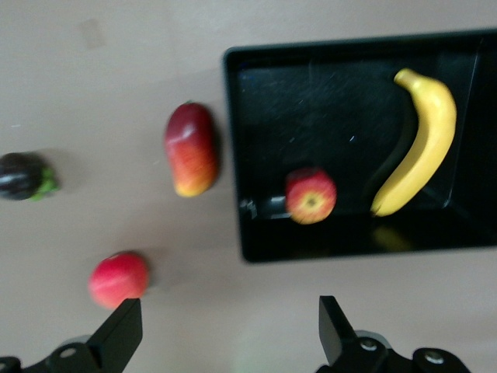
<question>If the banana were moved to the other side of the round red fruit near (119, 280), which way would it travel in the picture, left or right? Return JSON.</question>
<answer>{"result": "left"}</answer>
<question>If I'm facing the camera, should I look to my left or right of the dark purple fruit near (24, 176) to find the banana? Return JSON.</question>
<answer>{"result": "left"}</answer>
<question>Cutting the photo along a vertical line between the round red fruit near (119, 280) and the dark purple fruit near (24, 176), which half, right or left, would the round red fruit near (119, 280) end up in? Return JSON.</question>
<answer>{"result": "right"}</answer>
